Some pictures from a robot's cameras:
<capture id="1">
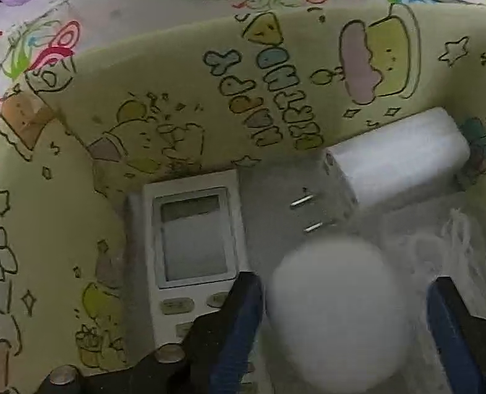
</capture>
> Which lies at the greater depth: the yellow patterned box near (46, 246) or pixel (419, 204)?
pixel (419, 204)
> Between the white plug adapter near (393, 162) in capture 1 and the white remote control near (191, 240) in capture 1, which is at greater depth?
white remote control
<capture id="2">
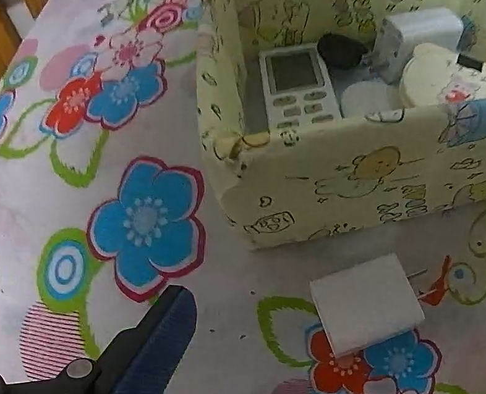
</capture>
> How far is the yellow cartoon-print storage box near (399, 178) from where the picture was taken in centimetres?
15.1
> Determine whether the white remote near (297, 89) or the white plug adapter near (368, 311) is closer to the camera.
white plug adapter
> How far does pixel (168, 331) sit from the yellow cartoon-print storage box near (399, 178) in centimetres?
11.1
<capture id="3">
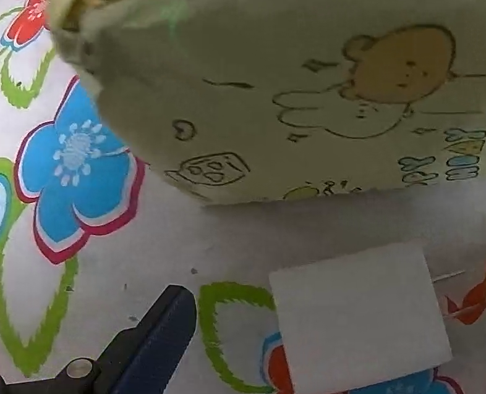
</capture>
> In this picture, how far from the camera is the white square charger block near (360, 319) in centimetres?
9.6
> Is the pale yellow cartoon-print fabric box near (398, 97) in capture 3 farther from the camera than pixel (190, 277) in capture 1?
No
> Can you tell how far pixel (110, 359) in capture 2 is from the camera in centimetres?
8.4
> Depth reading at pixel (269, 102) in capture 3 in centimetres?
7.1
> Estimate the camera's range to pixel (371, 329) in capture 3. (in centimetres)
9.5
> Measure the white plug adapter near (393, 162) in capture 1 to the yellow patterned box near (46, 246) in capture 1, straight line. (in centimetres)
12.6
